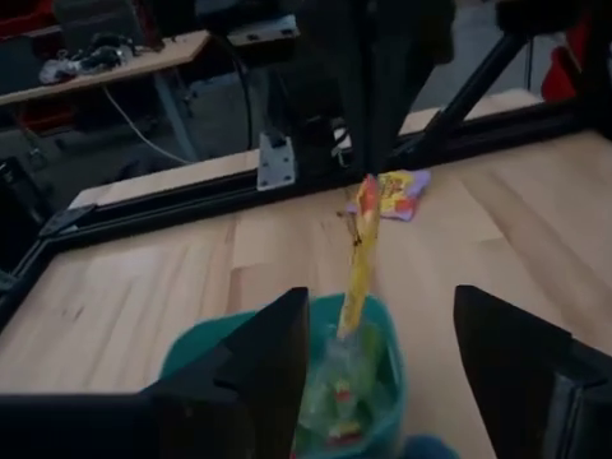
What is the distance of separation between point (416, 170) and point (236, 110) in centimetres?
305.2

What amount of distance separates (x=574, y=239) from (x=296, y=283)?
0.27 metres

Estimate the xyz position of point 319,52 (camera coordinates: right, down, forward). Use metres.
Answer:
(0.007, -0.083, 0.193)

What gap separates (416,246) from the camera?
0.41 metres

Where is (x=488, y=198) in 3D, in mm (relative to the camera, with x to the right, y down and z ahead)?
(203, -35, 442)

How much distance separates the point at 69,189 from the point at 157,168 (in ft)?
2.04

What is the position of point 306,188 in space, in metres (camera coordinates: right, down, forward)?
(0.002, -0.053, 0.532)

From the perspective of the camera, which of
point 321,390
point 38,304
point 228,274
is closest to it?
point 321,390

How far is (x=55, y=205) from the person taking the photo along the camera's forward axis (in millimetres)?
2612

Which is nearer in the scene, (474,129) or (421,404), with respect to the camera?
(421,404)

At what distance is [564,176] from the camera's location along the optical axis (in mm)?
441

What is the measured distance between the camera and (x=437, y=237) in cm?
40.9

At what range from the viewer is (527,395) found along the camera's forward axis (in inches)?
2.66

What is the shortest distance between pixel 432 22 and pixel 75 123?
9.814ft

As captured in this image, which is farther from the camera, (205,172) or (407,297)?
(205,172)

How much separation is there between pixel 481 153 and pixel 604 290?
0.26 meters

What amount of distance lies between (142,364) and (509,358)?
1.178 ft

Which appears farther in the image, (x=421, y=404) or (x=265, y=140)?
(x=265, y=140)

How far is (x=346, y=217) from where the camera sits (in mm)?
476

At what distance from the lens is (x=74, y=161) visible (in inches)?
128.28

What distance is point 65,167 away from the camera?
10.383 feet

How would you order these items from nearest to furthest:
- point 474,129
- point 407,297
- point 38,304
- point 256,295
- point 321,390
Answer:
point 321,390 < point 407,297 < point 256,295 < point 38,304 < point 474,129

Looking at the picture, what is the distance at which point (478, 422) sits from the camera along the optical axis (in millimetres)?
255
